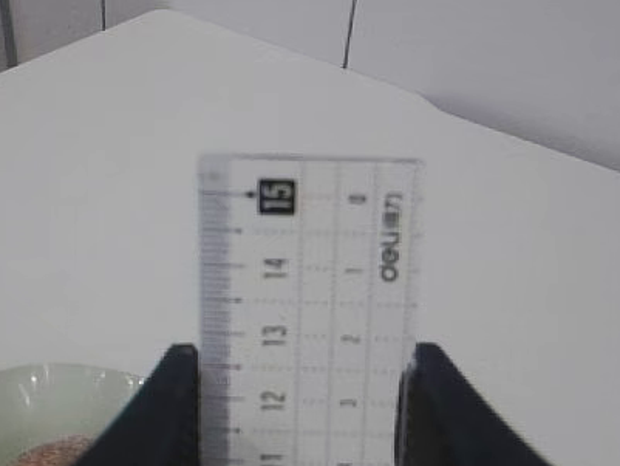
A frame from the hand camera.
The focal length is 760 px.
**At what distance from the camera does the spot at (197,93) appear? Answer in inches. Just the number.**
35.3

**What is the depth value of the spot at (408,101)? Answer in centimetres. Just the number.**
94.1

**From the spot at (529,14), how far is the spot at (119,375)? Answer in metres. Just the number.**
0.619

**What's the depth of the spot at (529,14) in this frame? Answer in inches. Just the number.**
33.3

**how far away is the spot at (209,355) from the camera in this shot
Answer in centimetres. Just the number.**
12.0

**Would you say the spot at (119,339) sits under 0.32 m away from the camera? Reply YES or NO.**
NO

